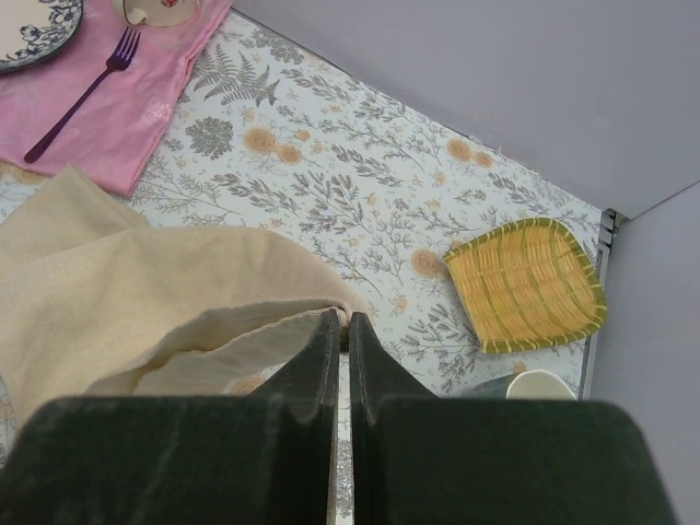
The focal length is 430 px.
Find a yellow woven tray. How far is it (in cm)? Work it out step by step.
Pixel: (526, 279)
Opposite edges: (503, 225), (552, 346)
Size in the image = sqrt((552 - 503)**2 + (346 - 225)**2) = 131 px
Physical size ~ 16.2 cm
Distance = focal length * physical size / size in the image = 430 * 16.2 / 131 = 53.2 cm
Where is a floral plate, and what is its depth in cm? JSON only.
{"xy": [35, 26], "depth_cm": 50.6}
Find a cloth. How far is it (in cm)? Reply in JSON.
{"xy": [113, 133], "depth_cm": 48.2}
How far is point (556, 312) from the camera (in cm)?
55.8
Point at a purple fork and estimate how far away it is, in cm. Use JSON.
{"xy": [117, 62], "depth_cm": 52.2}
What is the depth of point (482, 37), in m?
0.540
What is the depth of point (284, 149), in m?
0.551
